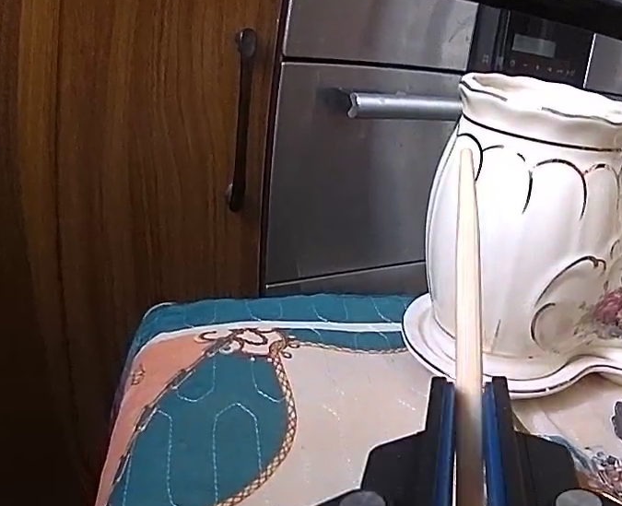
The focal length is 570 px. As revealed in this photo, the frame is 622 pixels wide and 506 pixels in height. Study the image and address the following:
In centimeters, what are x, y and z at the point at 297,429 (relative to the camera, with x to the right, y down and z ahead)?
(-0.8, 7.7, 24.4)

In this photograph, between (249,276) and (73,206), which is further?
(249,276)

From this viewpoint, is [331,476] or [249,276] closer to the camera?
[331,476]

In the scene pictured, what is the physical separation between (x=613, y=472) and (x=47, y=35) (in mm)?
454

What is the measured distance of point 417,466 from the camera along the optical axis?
0.09 metres

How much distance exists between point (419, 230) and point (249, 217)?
194mm

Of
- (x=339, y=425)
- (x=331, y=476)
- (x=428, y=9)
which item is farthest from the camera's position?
(x=428, y=9)

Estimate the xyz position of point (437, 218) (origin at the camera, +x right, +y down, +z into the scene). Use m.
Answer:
(0.057, -0.015, 0.251)

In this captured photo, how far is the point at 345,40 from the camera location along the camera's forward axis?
1.559ft

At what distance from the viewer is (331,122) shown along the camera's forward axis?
50.4 centimetres

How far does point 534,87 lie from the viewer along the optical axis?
26.2 cm

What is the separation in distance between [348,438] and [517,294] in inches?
3.83

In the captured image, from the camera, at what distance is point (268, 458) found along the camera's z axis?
8.95 inches

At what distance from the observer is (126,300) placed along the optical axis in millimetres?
487

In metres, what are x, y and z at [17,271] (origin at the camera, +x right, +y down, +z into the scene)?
(-0.250, 0.014, 0.432)

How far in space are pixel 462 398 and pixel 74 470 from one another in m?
0.53

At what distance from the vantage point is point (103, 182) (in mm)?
438

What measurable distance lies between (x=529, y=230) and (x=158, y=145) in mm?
324

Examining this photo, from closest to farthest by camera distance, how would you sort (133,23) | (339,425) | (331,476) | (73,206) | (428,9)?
(331,476), (339,425), (133,23), (73,206), (428,9)

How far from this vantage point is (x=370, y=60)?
0.49 m

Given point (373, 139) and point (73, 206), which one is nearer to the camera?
point (73, 206)

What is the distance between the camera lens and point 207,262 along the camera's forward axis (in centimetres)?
50.7

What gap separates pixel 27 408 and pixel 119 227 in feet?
0.65
